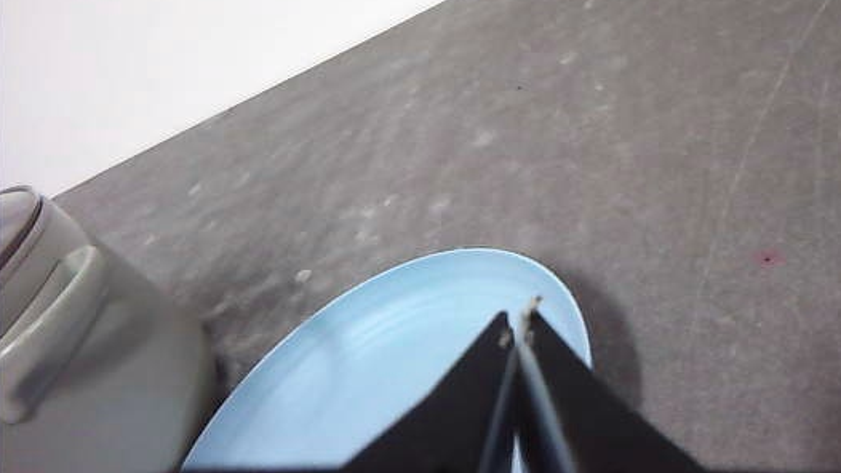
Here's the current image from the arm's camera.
[request] If the blue plate @ 362,369 stays put, does the gripper need to shift left to align with it?
[reply] yes
[request] Are the robot's fingers to the left of the steamer @ 74,369?
[reply] no
